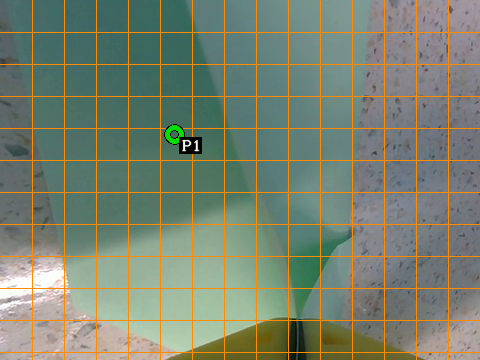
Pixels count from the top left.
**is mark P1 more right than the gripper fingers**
no

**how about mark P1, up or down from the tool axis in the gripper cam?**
up

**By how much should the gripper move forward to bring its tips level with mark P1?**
about 1.2 in

